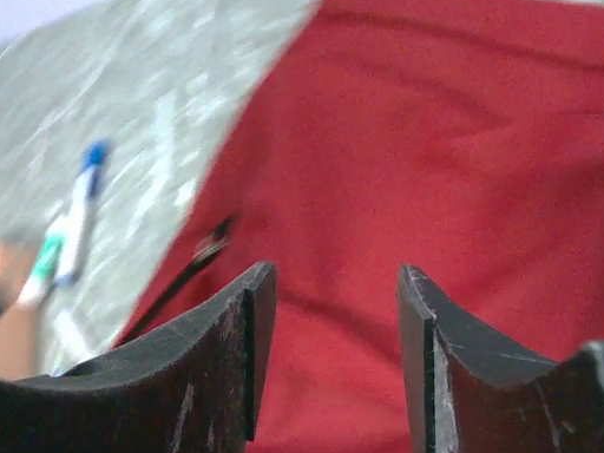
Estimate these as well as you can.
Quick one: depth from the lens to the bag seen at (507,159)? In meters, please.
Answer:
0.263 meters or so.
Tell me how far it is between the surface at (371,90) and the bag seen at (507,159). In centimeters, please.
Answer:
They're about 9.7 centimeters apart.
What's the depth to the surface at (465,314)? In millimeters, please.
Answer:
Maybe 102 millimeters.
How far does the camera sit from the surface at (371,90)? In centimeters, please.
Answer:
About 31.2 centimeters from the camera.
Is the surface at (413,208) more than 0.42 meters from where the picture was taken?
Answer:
No
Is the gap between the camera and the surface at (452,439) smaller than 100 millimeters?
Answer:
Yes
